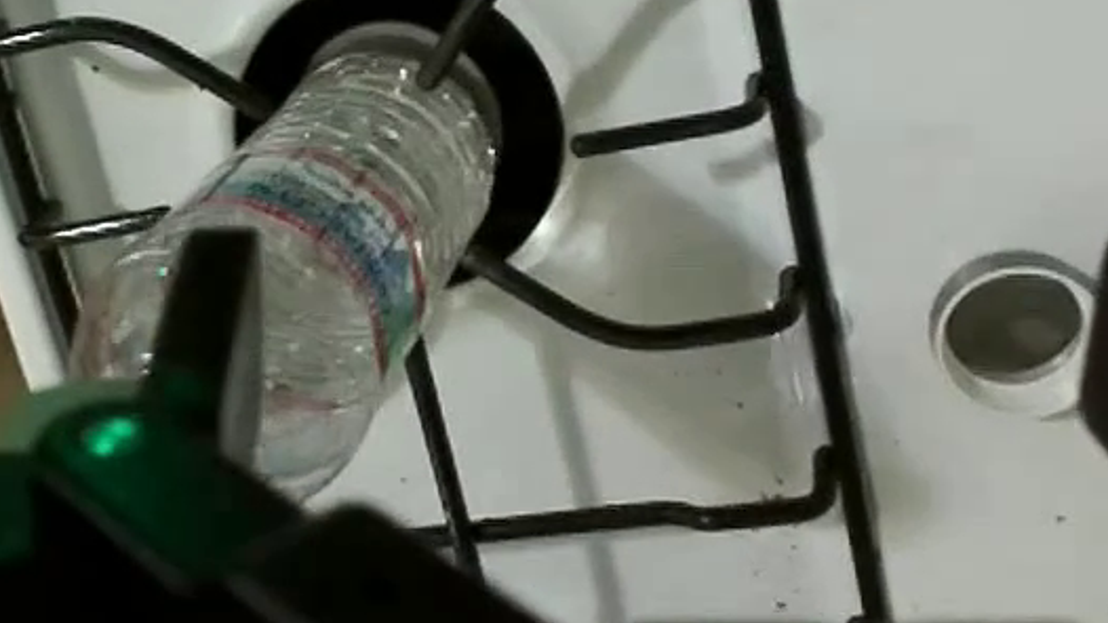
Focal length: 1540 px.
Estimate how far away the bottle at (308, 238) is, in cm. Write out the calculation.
True size ≈ 5.7 cm
Edge pixels: (206, 181), (429, 305)
Size in pixels = √((429 - 206)² + (305 - 181)²) = 255 px
Depth = focal length × true size / size in pixels = 1540 × 5.7 / 255 = 34.4 cm
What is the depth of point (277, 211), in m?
0.319
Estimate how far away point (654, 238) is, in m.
0.459
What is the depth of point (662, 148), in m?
0.449
